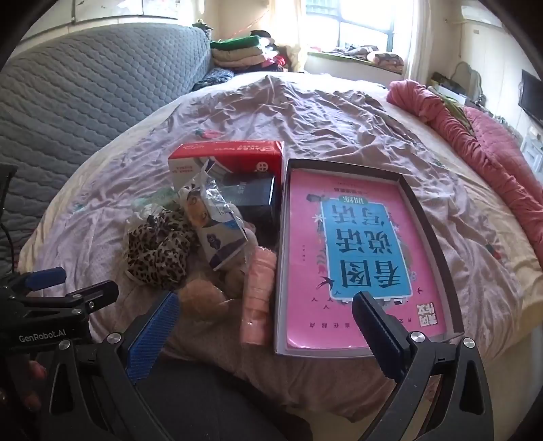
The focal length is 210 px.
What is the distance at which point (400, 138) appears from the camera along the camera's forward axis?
0.529m

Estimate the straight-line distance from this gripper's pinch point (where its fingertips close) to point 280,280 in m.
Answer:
0.076

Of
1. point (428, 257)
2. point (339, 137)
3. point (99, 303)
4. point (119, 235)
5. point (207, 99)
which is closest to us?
point (99, 303)

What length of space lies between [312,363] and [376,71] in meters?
3.251

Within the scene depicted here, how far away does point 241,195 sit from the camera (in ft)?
0.816

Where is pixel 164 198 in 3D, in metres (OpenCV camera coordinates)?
(-0.164, -0.053, 0.302)

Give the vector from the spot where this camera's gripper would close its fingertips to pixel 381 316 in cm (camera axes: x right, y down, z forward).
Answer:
(4.9, 0.1, -5.1)

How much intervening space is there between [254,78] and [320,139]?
3.587 ft

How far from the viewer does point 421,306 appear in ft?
0.646

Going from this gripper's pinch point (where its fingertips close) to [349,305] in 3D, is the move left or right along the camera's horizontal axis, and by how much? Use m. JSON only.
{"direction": "right", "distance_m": 0.088}

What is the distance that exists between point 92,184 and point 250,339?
0.506 meters

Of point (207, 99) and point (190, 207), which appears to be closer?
point (190, 207)

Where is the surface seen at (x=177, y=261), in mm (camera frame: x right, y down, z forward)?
(-89, 29, 193)

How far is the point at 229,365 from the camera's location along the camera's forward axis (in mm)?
178

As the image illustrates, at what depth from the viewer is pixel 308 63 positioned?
206.4cm

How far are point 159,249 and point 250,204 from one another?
112 mm

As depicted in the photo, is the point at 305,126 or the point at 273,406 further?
the point at 305,126

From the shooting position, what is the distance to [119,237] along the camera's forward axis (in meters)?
0.274

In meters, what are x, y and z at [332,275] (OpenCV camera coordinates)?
(0.075, 0.050, 0.234)

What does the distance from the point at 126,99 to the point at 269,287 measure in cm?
94.4

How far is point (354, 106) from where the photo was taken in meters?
0.631

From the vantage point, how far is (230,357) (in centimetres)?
18.1

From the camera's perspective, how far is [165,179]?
0.372m

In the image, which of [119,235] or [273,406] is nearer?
[273,406]

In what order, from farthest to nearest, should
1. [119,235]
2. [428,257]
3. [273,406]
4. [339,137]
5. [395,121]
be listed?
[395,121] > [339,137] > [119,235] > [428,257] > [273,406]

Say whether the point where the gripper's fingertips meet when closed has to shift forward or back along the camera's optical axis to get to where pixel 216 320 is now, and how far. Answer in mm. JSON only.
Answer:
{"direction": "forward", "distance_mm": 64}

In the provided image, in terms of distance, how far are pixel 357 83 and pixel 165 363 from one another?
1851 mm
